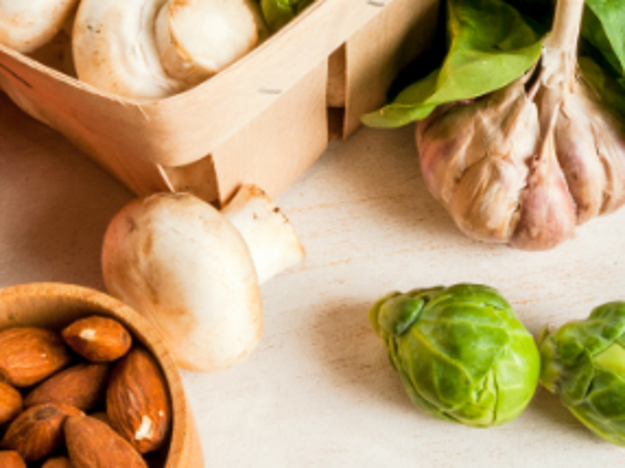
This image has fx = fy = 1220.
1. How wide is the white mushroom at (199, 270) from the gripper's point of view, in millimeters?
~41 mm
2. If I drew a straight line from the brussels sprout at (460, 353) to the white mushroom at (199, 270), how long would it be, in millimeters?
~58 mm
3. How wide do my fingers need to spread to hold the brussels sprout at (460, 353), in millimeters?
~30 mm
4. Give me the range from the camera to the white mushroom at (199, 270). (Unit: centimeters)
~25.0 cm
